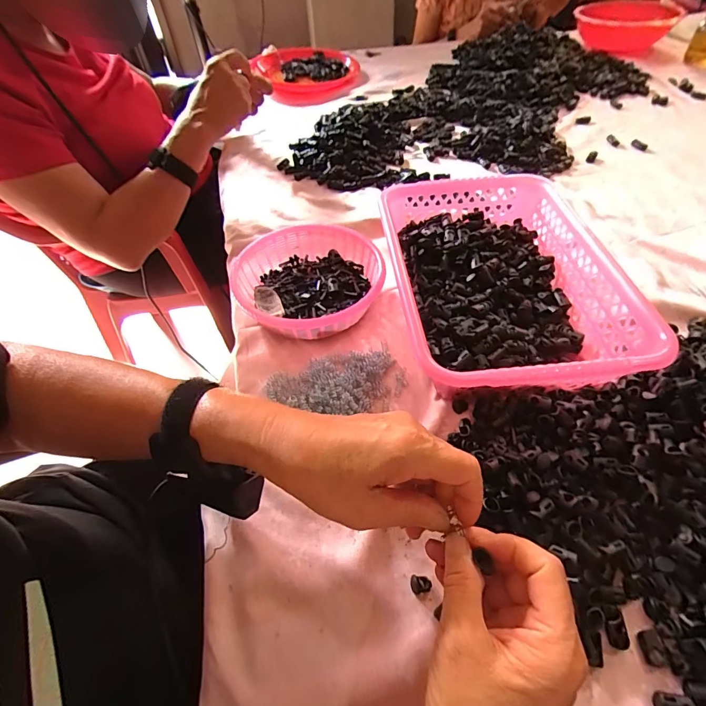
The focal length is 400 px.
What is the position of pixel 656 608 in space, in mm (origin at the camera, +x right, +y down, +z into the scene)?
(207, 174, 271)

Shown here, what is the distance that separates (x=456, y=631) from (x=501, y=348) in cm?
23.7

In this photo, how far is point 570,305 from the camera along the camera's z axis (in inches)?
17.03

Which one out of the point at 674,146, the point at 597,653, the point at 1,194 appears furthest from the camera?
the point at 674,146

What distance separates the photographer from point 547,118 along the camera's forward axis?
779mm

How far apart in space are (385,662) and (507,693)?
0.324 feet

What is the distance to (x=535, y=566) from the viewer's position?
0.220 m

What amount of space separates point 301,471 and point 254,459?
0.102ft

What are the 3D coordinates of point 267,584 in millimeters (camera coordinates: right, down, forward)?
(-63, 172, 295)

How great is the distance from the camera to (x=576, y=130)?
0.742 m

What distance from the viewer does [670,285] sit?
1.551 ft

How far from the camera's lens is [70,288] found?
2.253 meters

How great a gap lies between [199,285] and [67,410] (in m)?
0.527

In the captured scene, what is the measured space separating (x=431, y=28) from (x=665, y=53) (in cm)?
65.8

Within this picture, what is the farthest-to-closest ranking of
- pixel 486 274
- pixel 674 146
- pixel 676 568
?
pixel 674 146, pixel 486 274, pixel 676 568

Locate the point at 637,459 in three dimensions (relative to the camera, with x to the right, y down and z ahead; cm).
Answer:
(22.8, 8.5, 31.9)

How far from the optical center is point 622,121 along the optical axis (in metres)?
0.761

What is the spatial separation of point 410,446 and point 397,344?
0.712ft

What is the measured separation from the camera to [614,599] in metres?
0.272

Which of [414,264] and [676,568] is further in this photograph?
[414,264]

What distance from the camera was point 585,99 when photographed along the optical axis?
32.59 inches

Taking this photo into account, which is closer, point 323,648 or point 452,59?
point 323,648

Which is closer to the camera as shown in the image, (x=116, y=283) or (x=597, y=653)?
(x=597, y=653)
